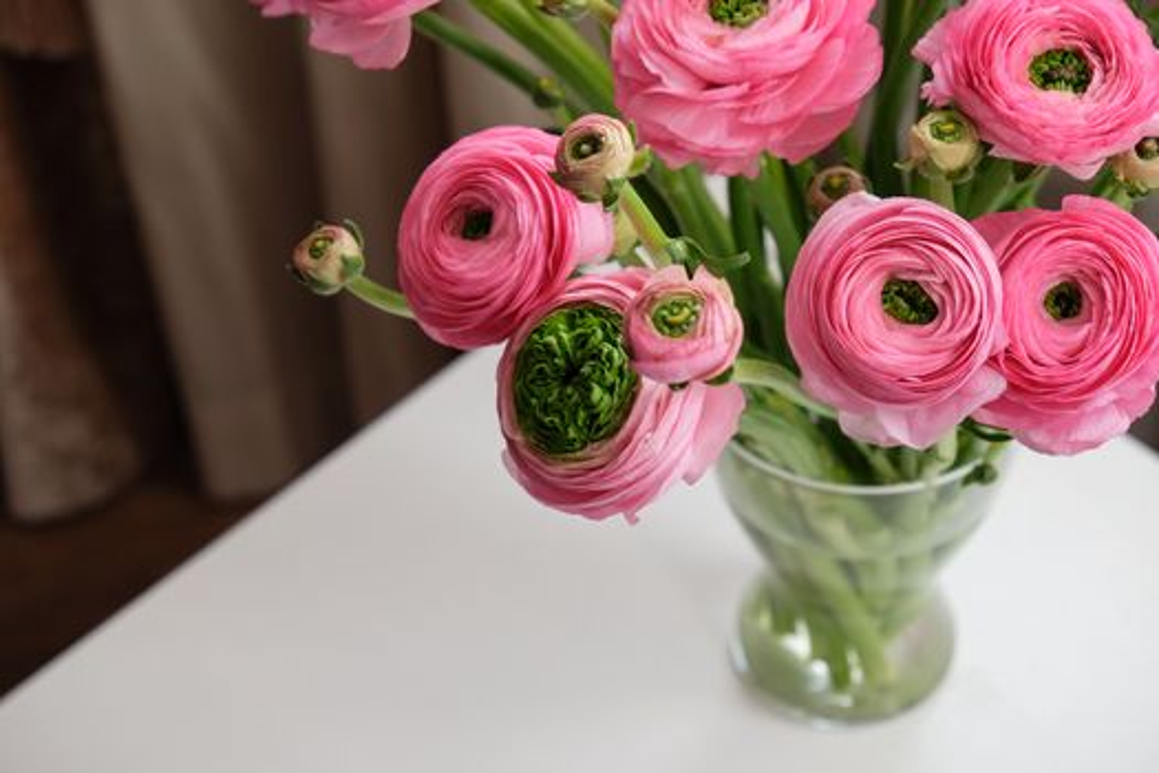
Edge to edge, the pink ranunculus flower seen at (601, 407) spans 3.2 in.
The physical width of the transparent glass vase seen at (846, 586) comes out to 4.2 in.
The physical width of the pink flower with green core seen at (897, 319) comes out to 3.4 in.
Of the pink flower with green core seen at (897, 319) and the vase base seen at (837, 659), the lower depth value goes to the pink flower with green core.
